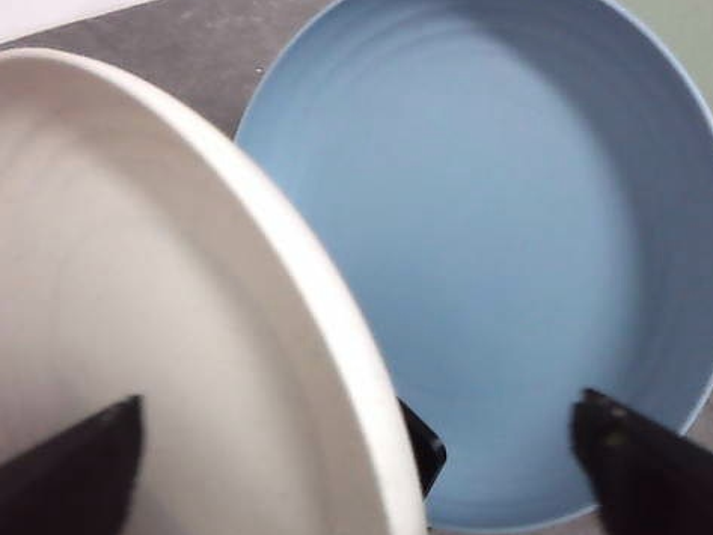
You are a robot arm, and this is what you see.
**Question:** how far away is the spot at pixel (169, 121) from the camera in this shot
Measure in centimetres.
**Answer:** ~12.7 centimetres.

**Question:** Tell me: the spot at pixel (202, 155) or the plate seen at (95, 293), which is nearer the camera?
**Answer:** The spot at pixel (202, 155).

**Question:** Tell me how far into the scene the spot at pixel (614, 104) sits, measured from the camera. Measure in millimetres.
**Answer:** ~217 millimetres.

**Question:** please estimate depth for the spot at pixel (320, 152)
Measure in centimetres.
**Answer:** ~29.2 centimetres.

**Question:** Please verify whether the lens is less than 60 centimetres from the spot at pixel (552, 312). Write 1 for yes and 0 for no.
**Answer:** 1

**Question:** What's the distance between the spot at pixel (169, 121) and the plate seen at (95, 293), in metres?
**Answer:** ~0.082 metres.

